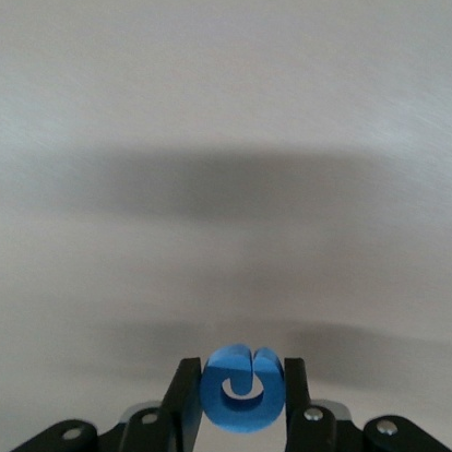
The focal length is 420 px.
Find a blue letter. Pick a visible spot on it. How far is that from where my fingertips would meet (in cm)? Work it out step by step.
Where the fingertips would meet: at (242, 379), depth ~ 16.4 cm
Blue letter: at (239, 389), depth ~ 14.4 cm
Forward = object depth - fingertip depth = 14.4 - 16.4 = -2.0 cm
Right of the fingertips ~ 0.0 cm
Down from the fingertips ~ -0.4 cm
Straight-line distance = sqrt(forward**2 + right**2 + down**2) = sqrt((-2.0)**2 + 0.0**2 + (-0.4)**2) = 2.0 cm
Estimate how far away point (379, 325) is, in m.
0.186
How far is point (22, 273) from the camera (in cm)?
21.1
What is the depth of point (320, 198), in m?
0.183
